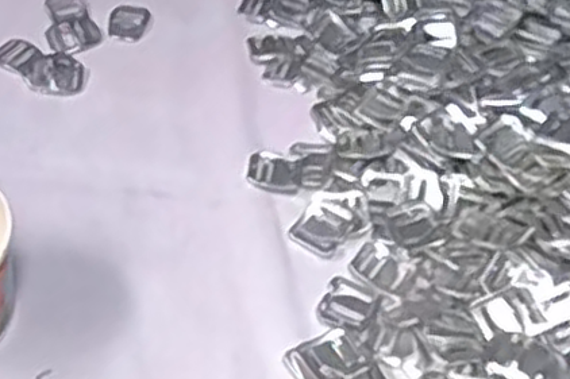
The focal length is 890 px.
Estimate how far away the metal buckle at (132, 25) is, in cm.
66.9
